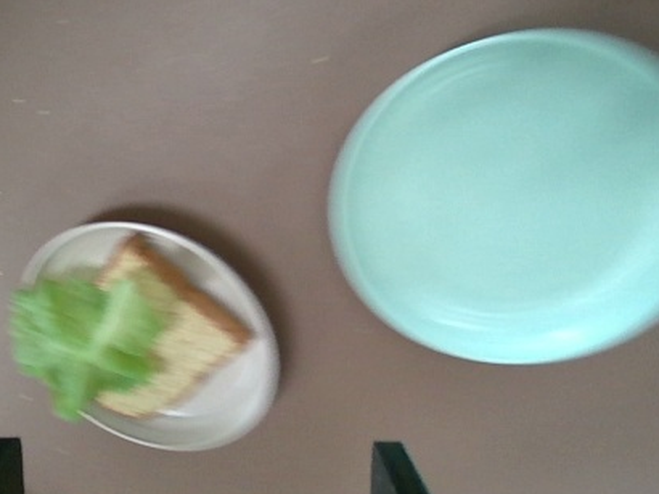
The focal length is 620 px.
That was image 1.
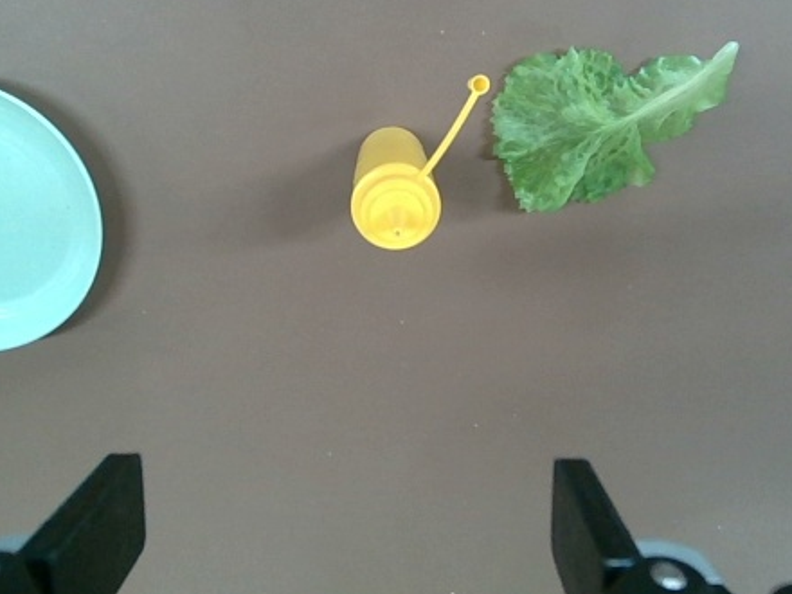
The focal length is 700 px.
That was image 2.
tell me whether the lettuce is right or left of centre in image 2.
right
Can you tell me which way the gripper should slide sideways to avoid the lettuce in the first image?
right
